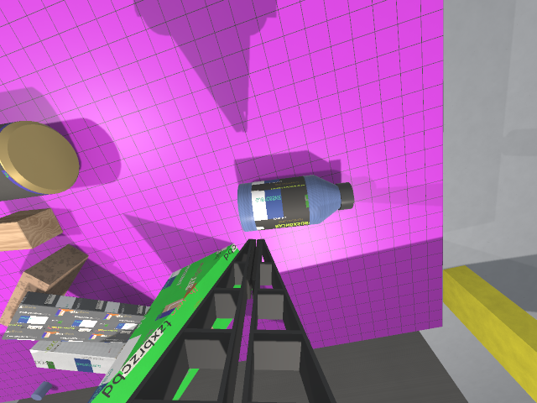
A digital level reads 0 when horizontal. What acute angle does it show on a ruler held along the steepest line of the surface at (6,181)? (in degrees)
23
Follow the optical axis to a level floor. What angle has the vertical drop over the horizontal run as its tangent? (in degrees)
69
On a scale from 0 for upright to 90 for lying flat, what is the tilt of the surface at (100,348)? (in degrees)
0
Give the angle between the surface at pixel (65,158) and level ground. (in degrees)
90
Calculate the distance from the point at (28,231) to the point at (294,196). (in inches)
12.5
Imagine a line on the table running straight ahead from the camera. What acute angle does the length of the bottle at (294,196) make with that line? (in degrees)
80
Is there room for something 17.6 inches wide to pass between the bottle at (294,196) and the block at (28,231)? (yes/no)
No.
